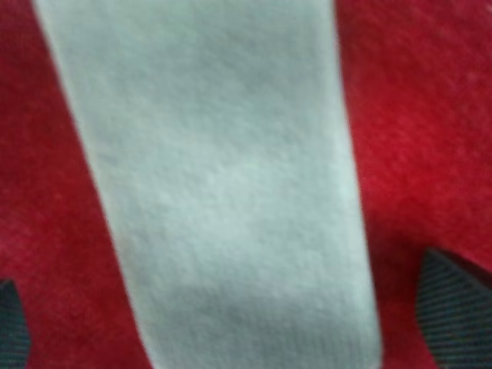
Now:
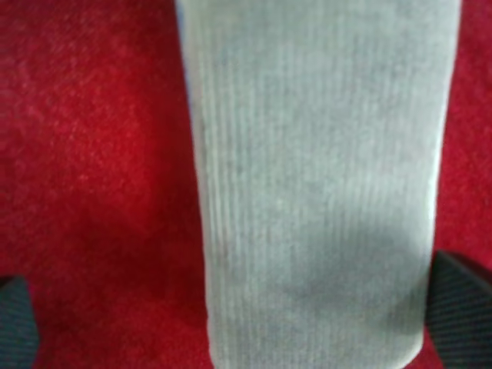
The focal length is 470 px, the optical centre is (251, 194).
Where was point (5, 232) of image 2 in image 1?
[12, 250]
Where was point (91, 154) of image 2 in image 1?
[61, 170]
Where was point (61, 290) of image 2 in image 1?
[69, 300]
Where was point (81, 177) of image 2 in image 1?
[59, 193]
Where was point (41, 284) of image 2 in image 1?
[51, 295]
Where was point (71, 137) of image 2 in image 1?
[41, 157]
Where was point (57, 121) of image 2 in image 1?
[26, 144]
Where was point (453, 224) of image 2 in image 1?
[454, 199]
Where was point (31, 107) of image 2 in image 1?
[4, 135]
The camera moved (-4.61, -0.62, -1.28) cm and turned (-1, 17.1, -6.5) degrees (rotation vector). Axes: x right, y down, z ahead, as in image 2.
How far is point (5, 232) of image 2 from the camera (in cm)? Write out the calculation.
Match in image 1: (12, 250)
Lens distortion: small
Without the rotation = (12, 250) rotated by (1, -17.1, 6.5) degrees = (-209, 211)
Disparity in x = -209 - 5 = -214 px
Pixels from centre = -209 - 251 = -460 px
Depth = (focal length * move right - pixels from centre * move ahead) / disparity = (470 * (-4.61) - (-460) * (-1.28)) / (-214) = (-2166.7 - 588.8) / (-214) = -2755.5 / (-214) = 12.9 cm
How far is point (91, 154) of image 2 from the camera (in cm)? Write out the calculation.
Match in image 1: (61, 170)
Lens distortion: small
Without the rotation = (61, 170) rotated by (1, -17.1, 6.5) degrees = (-126, 122)
Disparity in x = -126 - 91 = -217 px
Pixels from centre = -126 - 251 = -377 px
Depth = (focal length * move right - pixels from centre * move ahead) / disparity = (470 * (-4.61) - (-377) * (-1.28)) / (-217) = (-2166.7 - 482.56) / (-217) = -2649.26 / (-217) = 12.2 cm
